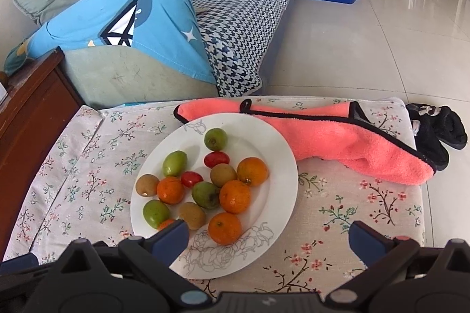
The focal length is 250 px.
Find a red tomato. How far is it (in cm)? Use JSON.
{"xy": [216, 157], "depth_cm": 28.4}
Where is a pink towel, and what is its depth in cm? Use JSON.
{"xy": [337, 131], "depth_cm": 26.1}
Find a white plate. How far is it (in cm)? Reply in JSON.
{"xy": [251, 137], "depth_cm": 30.3}
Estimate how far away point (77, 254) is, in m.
0.07
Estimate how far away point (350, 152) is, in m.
0.27
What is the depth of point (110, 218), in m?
0.29
